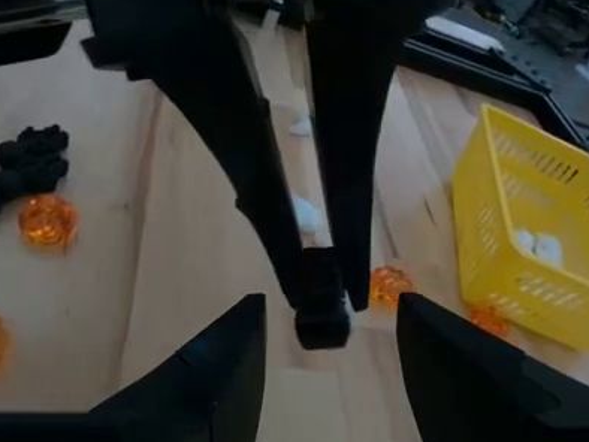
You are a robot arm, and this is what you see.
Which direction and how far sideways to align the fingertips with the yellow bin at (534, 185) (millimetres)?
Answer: 177 millimetres to the right, approximately.
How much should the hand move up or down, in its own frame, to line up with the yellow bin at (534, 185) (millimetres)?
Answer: The gripper should go 41 millimetres down.
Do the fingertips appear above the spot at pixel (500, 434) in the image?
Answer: Yes.
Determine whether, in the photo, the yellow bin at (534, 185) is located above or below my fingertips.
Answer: The yellow bin at (534, 185) appears above the fingertips in the photo.
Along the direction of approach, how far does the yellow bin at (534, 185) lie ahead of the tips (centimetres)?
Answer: Estimated 25.9 centimetres.
